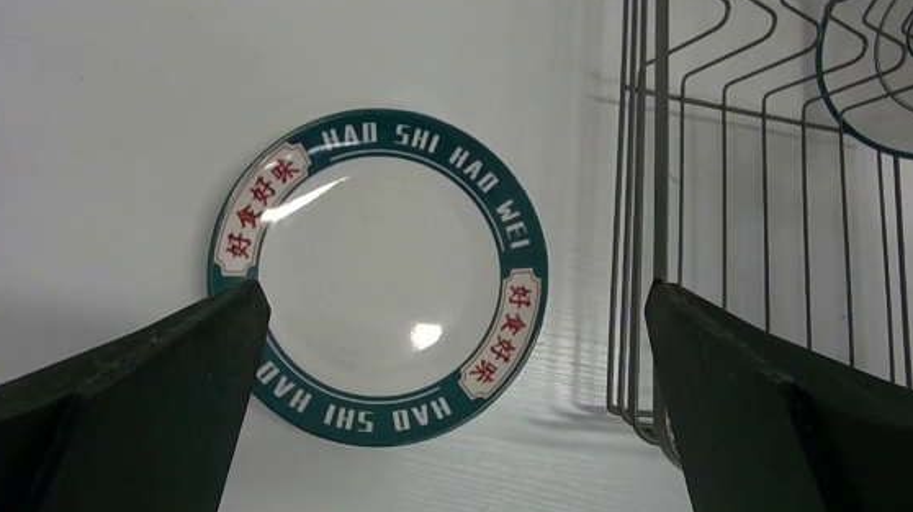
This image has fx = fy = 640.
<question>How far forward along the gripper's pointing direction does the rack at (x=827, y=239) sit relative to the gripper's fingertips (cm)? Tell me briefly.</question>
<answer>Close to 18.0 cm.</answer>
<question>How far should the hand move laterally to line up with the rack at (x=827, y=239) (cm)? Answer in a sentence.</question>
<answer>I'd say 24.0 cm to the right.</answer>
